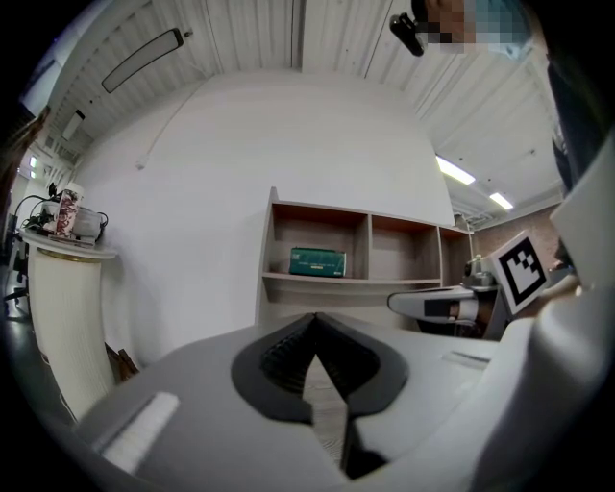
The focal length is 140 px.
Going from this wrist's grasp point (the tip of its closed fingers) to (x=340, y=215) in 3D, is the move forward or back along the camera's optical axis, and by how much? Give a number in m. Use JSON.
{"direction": "forward", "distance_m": 0.359}

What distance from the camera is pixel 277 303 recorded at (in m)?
0.482

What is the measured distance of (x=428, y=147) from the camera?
742 millimetres

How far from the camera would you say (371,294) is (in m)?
0.508

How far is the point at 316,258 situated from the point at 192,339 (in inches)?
23.81

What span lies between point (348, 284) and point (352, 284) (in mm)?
15

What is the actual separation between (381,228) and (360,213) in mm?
175

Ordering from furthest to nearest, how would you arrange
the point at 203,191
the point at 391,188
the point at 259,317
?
the point at 391,188, the point at 203,191, the point at 259,317

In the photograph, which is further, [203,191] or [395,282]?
[203,191]

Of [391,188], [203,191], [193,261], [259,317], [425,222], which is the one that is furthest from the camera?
[391,188]

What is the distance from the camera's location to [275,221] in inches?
20.23

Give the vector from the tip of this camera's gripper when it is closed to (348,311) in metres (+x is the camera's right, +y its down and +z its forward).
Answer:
(0.133, 0.194, 0.381)

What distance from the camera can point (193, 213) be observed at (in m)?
0.532

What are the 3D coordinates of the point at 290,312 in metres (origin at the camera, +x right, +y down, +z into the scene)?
(-0.067, 0.242, 0.480)

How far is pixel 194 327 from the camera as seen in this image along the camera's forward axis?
1.451 feet

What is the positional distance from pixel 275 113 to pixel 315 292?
0.995 meters

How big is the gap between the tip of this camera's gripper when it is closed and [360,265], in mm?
384

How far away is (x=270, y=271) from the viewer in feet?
1.576

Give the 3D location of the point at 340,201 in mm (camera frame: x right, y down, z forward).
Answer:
(130, -180, 588)

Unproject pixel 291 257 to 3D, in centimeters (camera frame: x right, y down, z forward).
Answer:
(-5.1, 3.6, 40.4)

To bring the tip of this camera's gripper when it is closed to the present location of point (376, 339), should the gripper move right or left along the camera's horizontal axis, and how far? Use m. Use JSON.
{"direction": "right", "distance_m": 0.025}

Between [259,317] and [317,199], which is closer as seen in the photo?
[259,317]

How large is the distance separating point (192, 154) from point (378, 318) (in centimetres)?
120.1

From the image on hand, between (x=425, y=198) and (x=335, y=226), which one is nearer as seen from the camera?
(x=335, y=226)

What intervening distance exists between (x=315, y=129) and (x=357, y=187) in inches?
16.55

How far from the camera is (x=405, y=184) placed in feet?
2.102

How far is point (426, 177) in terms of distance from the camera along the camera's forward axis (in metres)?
0.673
